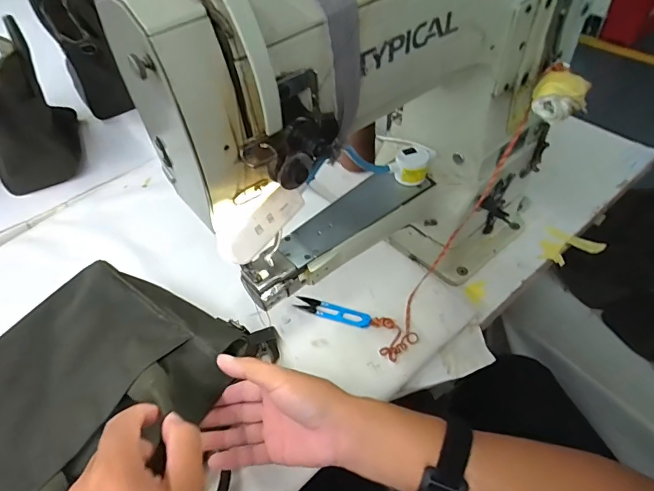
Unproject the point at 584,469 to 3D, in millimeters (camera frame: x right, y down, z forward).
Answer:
(204, 177, 335)

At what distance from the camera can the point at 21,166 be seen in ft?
2.342

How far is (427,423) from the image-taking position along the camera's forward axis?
0.369m

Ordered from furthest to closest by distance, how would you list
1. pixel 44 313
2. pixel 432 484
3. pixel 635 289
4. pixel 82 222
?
1. pixel 82 222
2. pixel 635 289
3. pixel 44 313
4. pixel 432 484

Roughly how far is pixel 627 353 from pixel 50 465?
0.822 m

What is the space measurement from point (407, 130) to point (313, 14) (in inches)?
11.34

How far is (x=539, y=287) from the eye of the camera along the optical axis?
799 millimetres

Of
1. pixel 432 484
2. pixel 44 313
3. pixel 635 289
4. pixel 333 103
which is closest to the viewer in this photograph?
pixel 333 103

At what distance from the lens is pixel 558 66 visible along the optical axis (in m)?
0.384

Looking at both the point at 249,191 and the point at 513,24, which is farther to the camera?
the point at 513,24

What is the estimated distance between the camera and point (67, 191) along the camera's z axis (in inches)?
31.04

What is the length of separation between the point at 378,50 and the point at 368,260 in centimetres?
33.2

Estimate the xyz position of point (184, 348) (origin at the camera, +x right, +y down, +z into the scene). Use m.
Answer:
(-0.143, 0.103, 0.424)

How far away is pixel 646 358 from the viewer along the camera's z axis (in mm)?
699

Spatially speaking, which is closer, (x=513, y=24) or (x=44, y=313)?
(x=513, y=24)

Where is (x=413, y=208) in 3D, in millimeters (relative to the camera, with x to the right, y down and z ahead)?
(98, -41, 478)

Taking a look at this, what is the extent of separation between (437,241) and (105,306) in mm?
398

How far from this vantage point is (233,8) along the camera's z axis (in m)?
0.197

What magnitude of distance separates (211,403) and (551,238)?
1.688 ft

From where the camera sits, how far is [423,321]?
521 millimetres

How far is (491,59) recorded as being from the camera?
376 mm

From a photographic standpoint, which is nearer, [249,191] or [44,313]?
[249,191]

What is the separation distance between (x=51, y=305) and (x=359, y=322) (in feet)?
1.103
